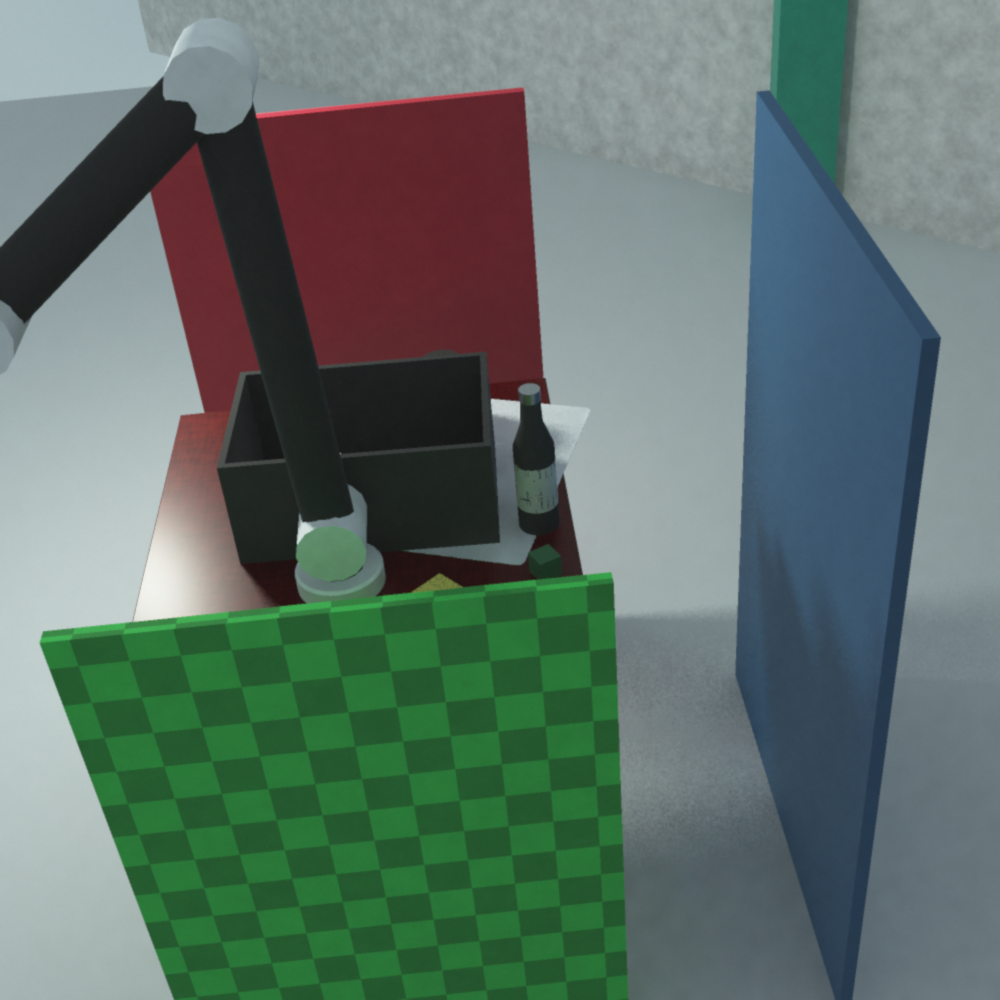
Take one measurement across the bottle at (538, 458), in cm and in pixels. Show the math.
True size: about 5.8 cm
Endpoints: (513, 460), (554, 457)
Size in the image = sqrt((554 - 513)^2 + (460 - 457)^2) = 41 px
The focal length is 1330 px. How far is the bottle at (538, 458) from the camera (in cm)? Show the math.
Distance = focal length * true size / size in the image = 1330 * 5.8 / 41 = 188.1 cm
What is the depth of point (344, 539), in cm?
177.8
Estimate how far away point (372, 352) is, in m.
2.499
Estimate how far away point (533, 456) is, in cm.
186.1
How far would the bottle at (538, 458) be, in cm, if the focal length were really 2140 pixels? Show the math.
Distance = focal length * true size / size in the image = 2140 * 5.8 / 41 = 302.7 cm
